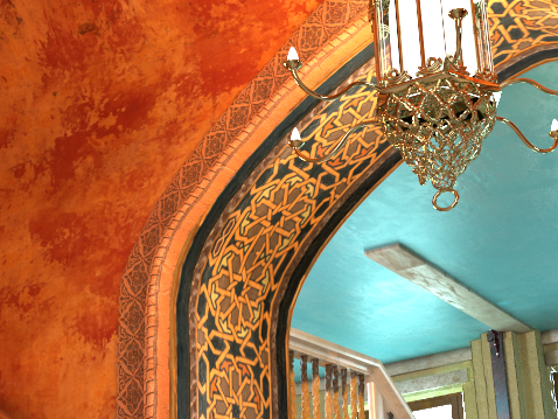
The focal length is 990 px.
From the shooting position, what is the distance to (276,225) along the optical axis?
5.89 meters

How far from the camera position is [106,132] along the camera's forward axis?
592cm

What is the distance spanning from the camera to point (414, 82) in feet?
11.7

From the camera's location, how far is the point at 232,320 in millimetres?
5774

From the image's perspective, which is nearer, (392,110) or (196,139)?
(392,110)

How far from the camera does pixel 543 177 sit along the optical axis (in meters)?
7.65

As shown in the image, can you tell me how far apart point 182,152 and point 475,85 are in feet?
7.70

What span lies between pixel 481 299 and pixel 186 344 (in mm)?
5775

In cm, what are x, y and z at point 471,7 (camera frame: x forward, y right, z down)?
(374, 70, -77)

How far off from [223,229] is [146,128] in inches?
28.0

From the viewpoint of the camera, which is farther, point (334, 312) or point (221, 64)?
point (334, 312)

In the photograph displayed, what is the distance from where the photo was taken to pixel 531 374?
1174 cm

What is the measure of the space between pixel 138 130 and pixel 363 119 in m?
1.22

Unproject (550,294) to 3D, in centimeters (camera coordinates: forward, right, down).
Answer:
(1063, 297, 94)

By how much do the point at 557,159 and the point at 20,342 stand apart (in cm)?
389

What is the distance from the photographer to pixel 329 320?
1107 centimetres

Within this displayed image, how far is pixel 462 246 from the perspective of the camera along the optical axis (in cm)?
906

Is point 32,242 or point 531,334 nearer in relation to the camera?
point 32,242

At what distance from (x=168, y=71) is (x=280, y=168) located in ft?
2.71

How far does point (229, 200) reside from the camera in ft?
18.1

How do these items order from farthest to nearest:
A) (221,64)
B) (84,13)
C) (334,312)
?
(334,312) → (84,13) → (221,64)

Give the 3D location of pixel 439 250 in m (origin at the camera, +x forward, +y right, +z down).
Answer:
(9.12, 1.47, 0.37)

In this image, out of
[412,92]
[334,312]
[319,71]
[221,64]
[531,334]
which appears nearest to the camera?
[412,92]
